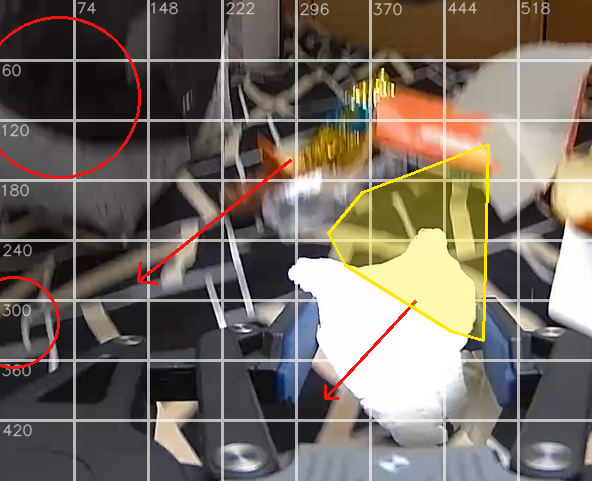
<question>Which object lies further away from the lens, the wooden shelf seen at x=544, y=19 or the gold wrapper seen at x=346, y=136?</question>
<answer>It would be the wooden shelf.</answer>
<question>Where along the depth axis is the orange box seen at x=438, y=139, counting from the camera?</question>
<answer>It's roughly 294 mm from the lens.</answer>
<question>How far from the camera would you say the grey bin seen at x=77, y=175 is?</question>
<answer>That's 277 mm.</answer>
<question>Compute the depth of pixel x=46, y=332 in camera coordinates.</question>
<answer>230 mm from the camera.</answer>
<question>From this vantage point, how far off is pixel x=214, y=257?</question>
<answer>Around 264 mm.</answer>
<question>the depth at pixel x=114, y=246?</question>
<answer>Pixel x=114, y=246 sits about 287 mm away.</answer>
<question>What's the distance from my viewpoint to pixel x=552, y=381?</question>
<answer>That's 73 mm.</answer>
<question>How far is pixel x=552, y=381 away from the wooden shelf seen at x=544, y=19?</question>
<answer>roughly 435 mm</answer>
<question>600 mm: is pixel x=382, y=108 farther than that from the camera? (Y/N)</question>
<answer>N</answer>
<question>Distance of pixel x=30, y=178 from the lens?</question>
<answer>285 mm, roughly.</answer>
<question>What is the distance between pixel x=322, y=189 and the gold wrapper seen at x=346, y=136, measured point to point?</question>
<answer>They're about 43 mm apart.</answer>
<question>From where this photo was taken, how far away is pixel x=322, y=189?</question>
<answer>273 mm.</answer>
